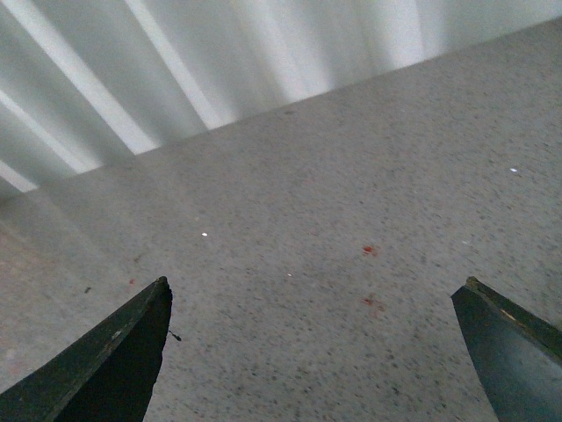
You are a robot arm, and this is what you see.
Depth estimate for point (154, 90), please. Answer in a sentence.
The z-distance from the camera to point (154, 90) is 0.523 metres.
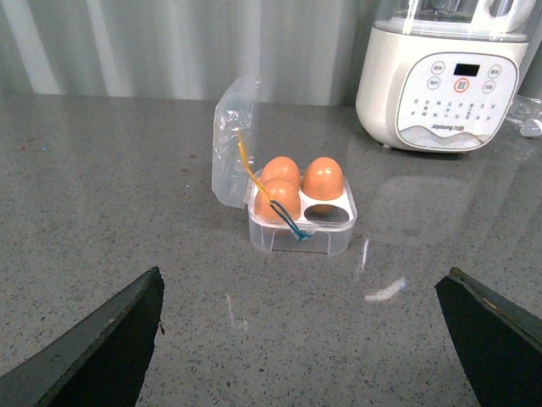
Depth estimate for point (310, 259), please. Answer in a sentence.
The z-distance from the camera to point (310, 259) is 0.305 metres.
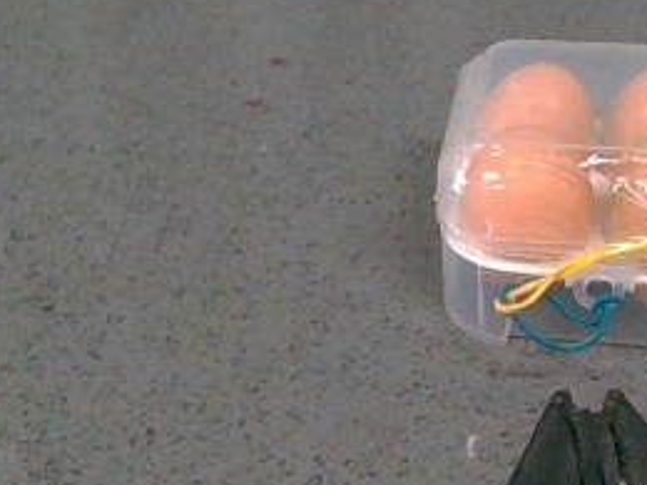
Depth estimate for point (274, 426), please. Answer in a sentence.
The z-distance from the camera to point (274, 426) is 0.283 metres.
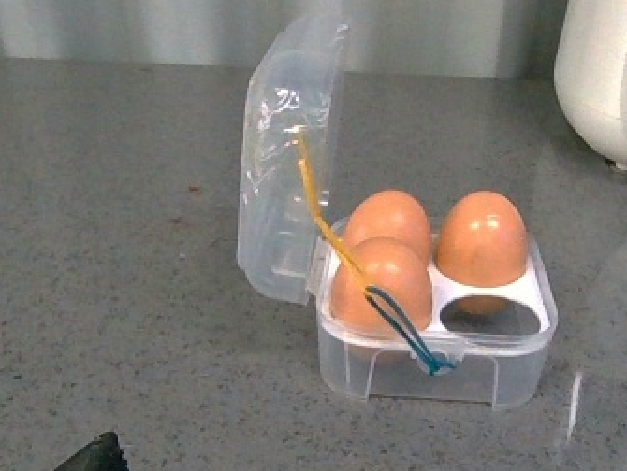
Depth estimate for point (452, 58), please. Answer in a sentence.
The z-distance from the camera to point (452, 58) is 0.740 metres.
